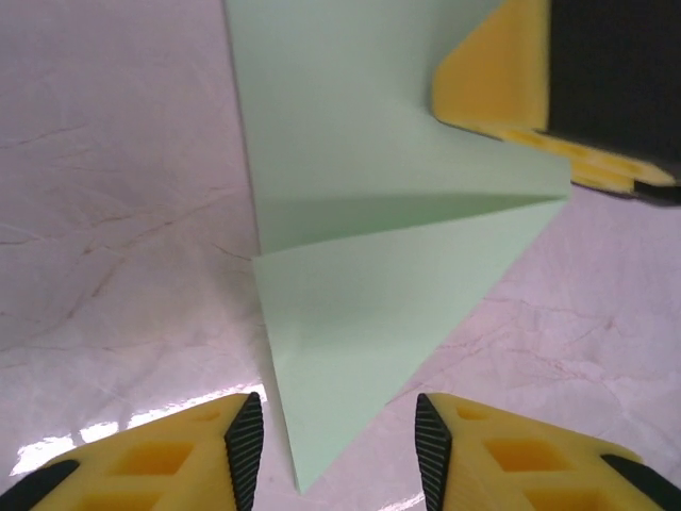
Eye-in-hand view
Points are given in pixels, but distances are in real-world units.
The point at (86, 43) and the point at (600, 145) are 5.1 inches apart.
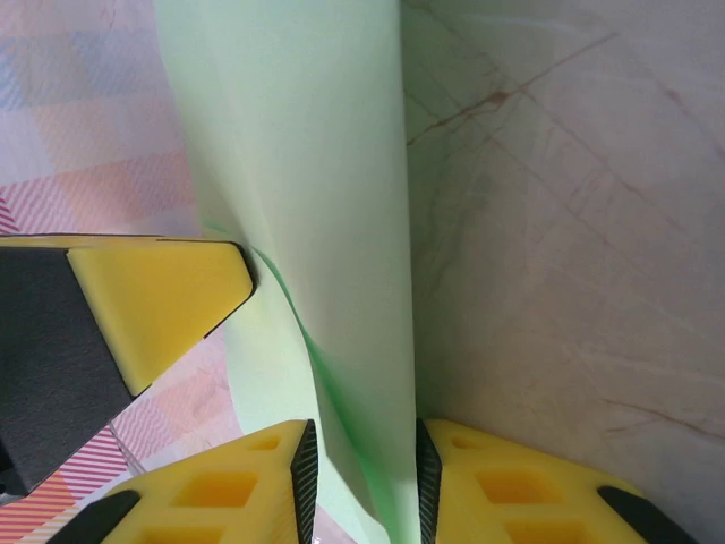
The point at (281, 410) and the point at (184, 73) are 4.1 inches apart.
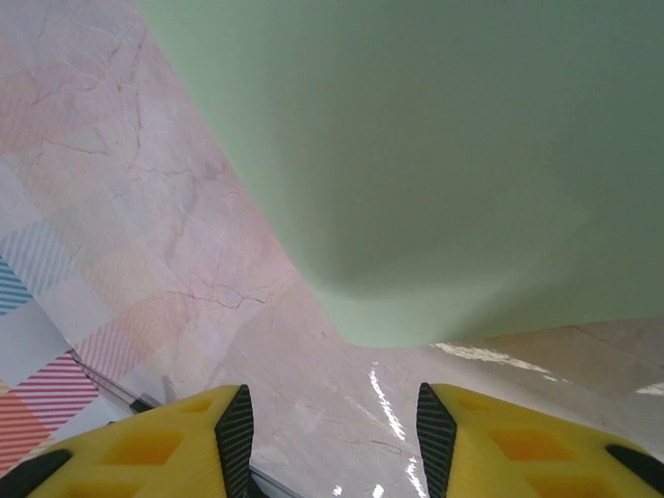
The point at (637, 311) and the point at (200, 385) are 9.3 inches apart.
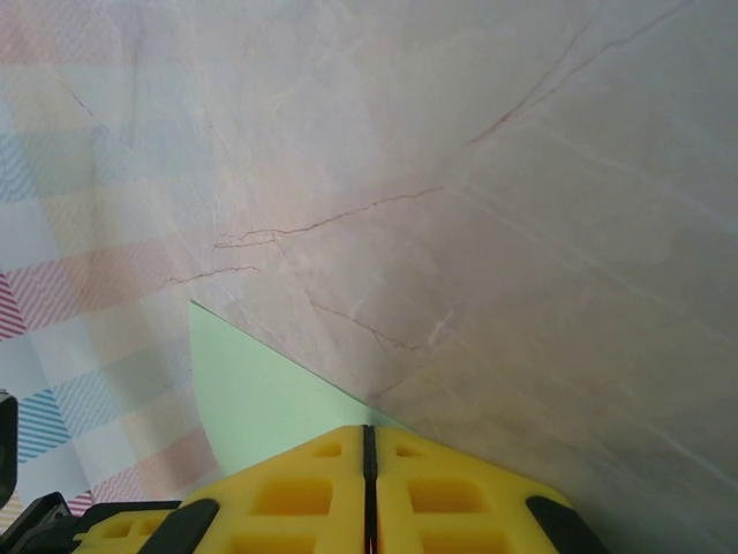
The point at (404, 157) and the point at (63, 501) are 9.5 inches apart.
